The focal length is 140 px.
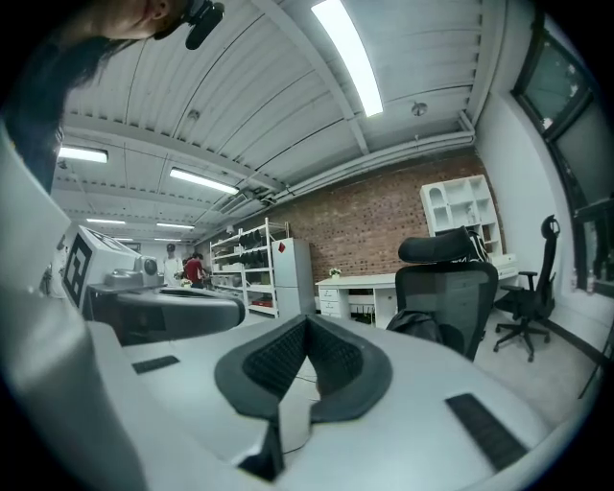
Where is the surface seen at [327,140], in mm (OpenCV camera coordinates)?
(303, -1536, 1877)

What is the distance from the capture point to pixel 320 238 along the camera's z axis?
2688 millimetres

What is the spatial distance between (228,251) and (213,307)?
13.758 ft

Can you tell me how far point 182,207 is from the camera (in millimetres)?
3147

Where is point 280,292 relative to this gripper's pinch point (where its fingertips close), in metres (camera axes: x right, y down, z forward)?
(-0.456, 0.789, 2.328)

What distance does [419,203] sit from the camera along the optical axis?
1785 mm

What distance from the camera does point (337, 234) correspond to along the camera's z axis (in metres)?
2.513

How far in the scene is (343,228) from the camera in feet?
8.037

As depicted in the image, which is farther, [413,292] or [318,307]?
[318,307]

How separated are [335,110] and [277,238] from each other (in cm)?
259.3

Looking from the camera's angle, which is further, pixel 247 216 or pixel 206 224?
pixel 206 224

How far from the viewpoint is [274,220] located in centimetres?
336.3

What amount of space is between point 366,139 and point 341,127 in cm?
50.4

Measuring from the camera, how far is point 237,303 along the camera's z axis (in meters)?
0.107

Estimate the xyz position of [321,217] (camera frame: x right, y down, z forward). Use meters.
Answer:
(0.275, -0.500, 2.682)

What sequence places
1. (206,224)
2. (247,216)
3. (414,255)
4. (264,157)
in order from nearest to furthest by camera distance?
(414,255) → (264,157) → (247,216) → (206,224)

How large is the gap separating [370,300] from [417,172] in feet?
6.989

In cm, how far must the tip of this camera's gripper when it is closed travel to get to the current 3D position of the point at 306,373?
157.5

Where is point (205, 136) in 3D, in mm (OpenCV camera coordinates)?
(-1321, -1399, 1402)

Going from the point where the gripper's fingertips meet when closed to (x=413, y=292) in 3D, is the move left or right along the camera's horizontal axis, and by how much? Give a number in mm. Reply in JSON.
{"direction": "right", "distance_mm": 561}

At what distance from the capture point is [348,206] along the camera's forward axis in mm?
2407

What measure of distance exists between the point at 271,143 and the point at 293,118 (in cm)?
51.1

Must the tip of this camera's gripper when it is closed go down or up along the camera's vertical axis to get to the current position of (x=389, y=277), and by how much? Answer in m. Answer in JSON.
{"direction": "down", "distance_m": 0.403}

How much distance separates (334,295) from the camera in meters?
1.942

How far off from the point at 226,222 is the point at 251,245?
2.288 metres

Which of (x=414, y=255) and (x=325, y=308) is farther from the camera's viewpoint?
(x=325, y=308)

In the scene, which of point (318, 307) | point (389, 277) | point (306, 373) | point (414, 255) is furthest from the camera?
point (318, 307)
